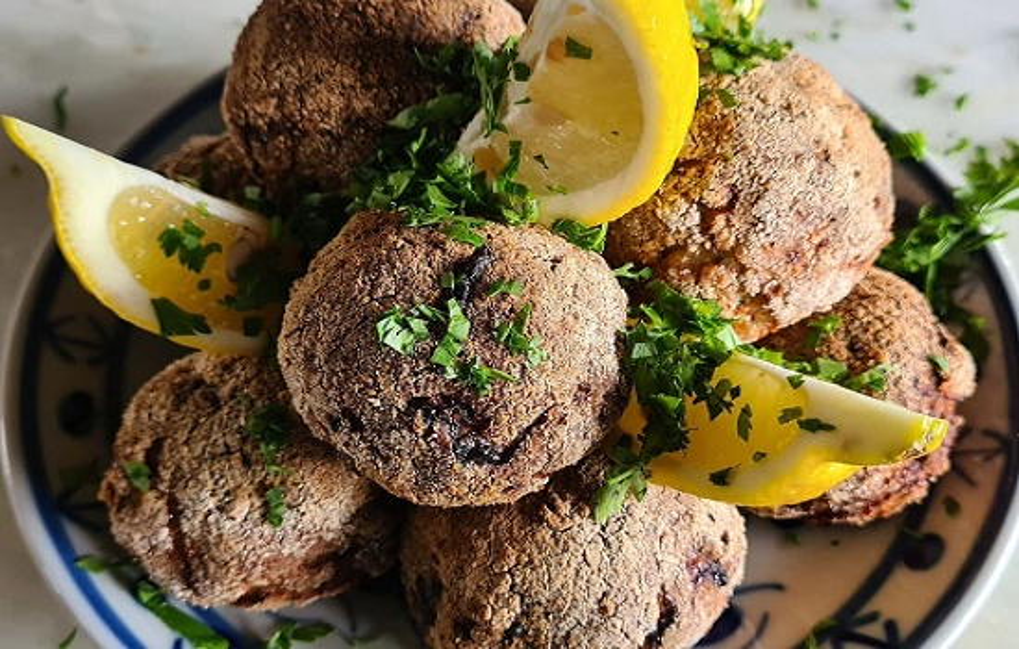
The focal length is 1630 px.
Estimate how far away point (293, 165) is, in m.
0.350
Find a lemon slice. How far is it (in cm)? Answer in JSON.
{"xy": [786, 436], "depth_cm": 31.0}
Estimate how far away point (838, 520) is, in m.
0.358
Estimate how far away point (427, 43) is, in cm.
34.1
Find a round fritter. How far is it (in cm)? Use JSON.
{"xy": [421, 390], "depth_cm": 29.6}
